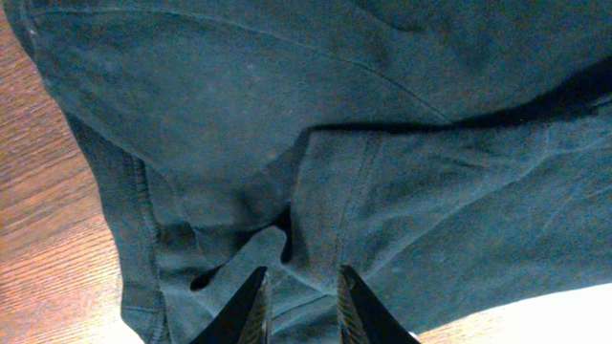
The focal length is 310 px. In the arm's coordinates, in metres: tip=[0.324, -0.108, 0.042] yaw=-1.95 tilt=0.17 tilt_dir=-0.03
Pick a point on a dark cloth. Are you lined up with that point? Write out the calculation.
Dark cloth: pixel (316, 135)
Spot straight below the gripper: (309, 235)
Gap right in the image ≈ 0.002 m
Gap up in the image ≈ 0.039 m
Image right, in the arm's axes = (cos(yaw), sin(yaw)) = (cos(-1.95), sin(-1.95)) = (-0.370, -0.929)
Image up, in the arm's axes = (-sin(yaw), cos(yaw)) = (0.929, -0.370)
Move = gap right × image right + gap up × image up = 0.002 × (-0.370, -0.929) + 0.039 × (0.929, -0.370) = (0.035, -0.016) m
Target = tip + move = (0.324, -0.108) + (0.035, -0.016) = (0.359, -0.124) m
Length of the move = √(0.035² + (-0.016)²) = 0.038 m
Lined up (within 0.02 m)? 0.038 ≥ 0.02, so no
